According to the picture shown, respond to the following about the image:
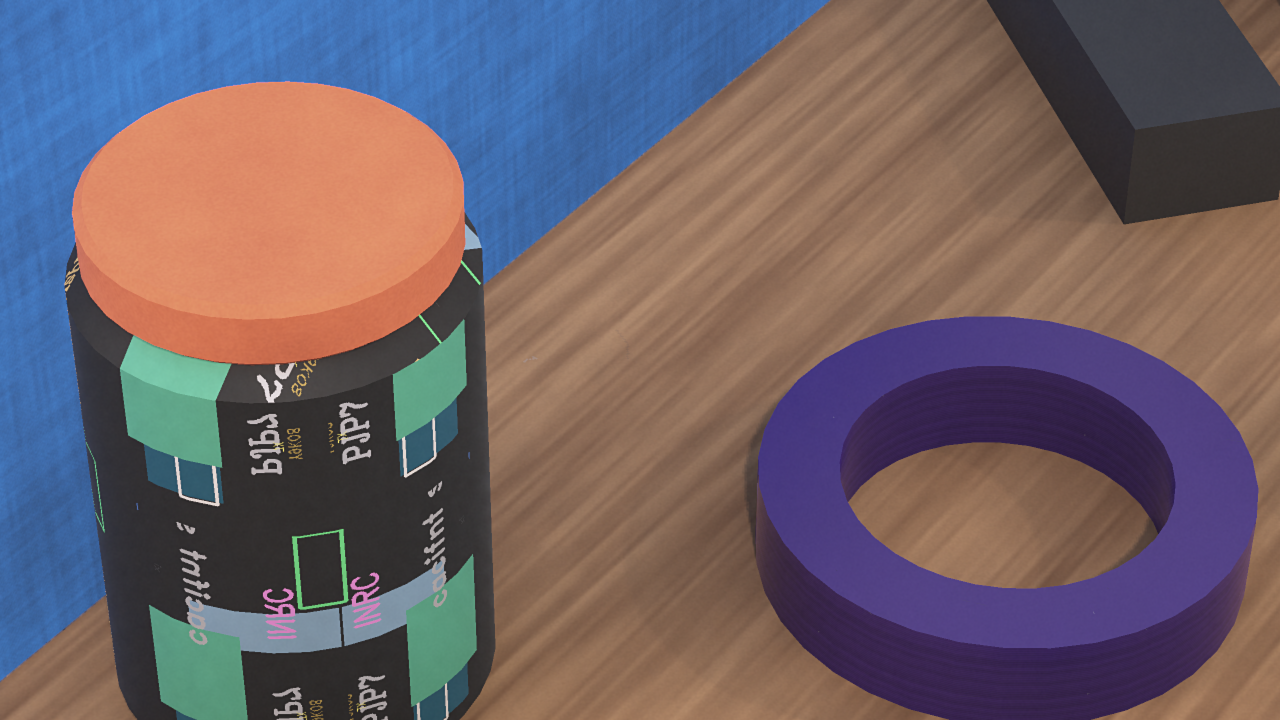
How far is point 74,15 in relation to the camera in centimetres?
96.6

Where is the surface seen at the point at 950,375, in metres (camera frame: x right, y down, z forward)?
(0.073, 0.004, 0.793)

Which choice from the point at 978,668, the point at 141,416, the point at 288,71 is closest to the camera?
the point at 141,416

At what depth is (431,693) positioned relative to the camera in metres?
0.715

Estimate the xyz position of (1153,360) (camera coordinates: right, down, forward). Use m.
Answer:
(0.121, 0.000, 0.795)

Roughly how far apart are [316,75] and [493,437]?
0.299m

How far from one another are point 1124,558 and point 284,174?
22.8 centimetres

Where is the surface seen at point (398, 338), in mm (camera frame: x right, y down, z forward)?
(-47, -4, 655)

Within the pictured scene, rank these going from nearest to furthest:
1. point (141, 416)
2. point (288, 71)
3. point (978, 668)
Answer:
point (141, 416)
point (978, 668)
point (288, 71)

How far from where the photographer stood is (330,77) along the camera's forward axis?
42.74 inches

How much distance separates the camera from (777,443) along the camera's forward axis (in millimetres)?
772

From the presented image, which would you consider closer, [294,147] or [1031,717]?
[294,147]

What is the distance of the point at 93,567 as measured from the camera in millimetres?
1081

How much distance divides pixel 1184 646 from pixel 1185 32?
0.213 m

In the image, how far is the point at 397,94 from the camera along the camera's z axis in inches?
44.18

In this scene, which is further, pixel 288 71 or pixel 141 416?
pixel 288 71

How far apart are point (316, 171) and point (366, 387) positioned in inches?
1.90

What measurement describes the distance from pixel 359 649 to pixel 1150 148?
10.88 inches

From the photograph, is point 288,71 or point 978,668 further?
point 288,71

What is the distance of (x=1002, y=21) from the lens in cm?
94.4

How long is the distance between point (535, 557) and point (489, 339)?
8.0cm

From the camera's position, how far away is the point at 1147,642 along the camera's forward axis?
72.9cm

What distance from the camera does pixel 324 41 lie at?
107.5 centimetres
